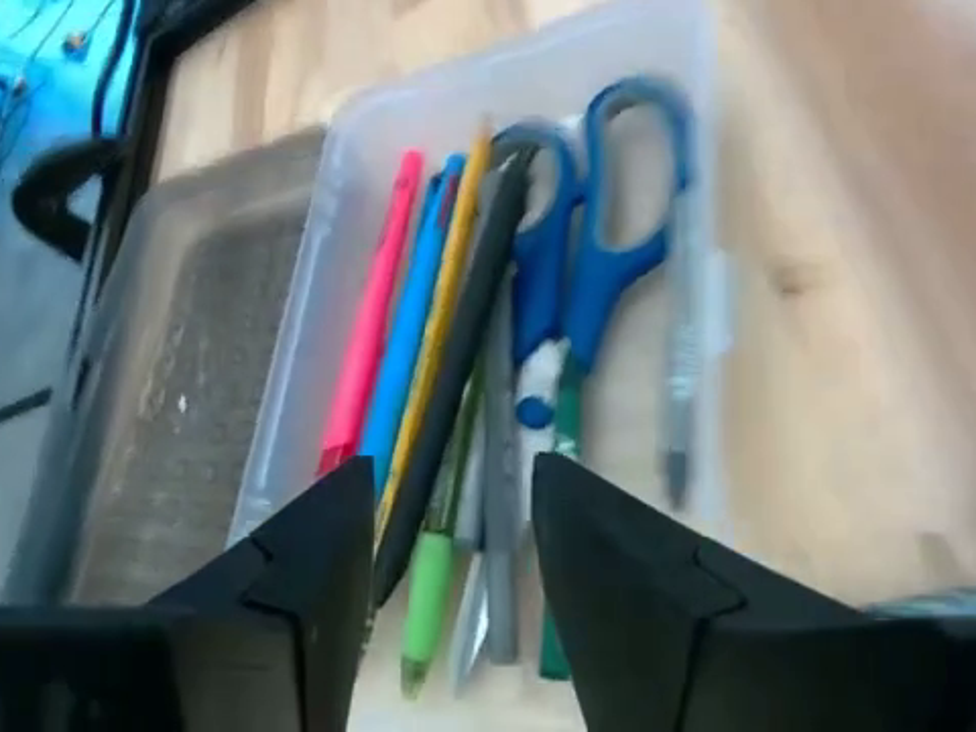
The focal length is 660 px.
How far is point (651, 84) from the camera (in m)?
0.207
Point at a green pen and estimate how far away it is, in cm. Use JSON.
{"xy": [436, 556], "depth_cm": 18.4}
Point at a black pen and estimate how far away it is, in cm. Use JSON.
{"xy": [489, 265], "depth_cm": 20.5}
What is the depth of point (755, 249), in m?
0.185
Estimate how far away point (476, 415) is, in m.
0.195
